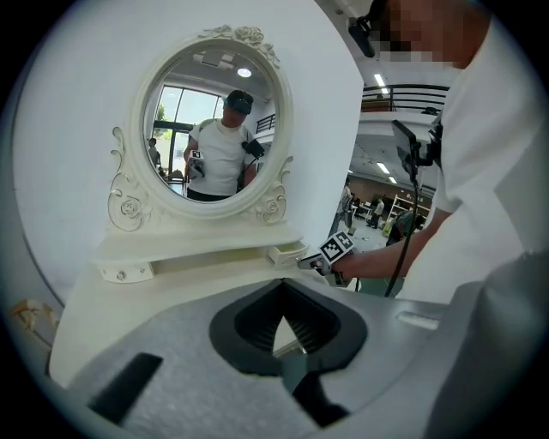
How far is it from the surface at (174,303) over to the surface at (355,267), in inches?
About 19.1 inches
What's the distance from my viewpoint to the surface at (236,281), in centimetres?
About 36.9 centimetres
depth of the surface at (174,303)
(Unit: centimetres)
About 23.8 centimetres
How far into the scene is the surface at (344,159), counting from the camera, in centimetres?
About 79.3 centimetres
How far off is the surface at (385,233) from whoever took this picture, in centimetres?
About 452.8 centimetres
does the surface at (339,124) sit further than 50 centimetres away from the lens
Yes
